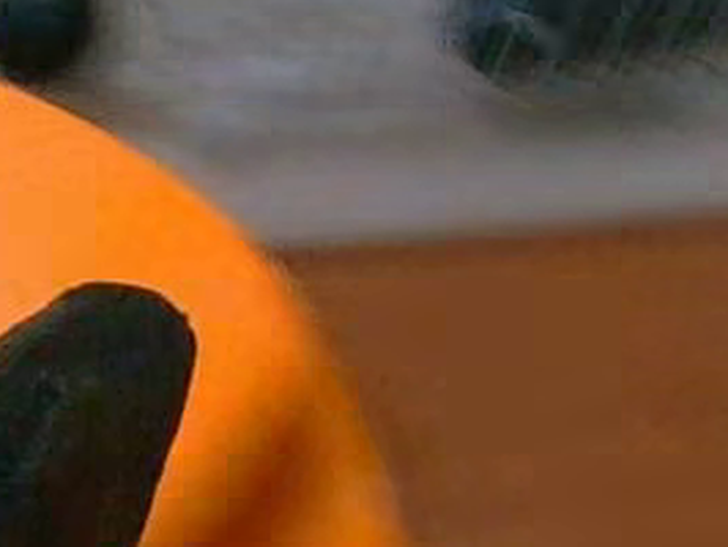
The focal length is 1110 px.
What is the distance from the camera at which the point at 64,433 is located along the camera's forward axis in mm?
77

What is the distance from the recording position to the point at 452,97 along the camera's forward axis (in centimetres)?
40.3

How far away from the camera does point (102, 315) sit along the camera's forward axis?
9.1 centimetres

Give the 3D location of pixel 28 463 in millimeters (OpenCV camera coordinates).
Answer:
(-21, 12, 72)

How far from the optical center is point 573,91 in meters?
0.415

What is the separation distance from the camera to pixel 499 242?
14.04 inches

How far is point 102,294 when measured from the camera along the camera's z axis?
0.095 meters

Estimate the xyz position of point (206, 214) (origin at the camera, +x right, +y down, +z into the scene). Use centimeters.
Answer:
(-3.4, -1.3, 24.0)

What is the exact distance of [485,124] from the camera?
1.307ft

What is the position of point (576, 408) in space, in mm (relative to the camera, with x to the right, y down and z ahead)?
(57, 37, 296)

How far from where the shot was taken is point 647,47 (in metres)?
0.408

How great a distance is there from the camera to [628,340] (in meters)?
0.320
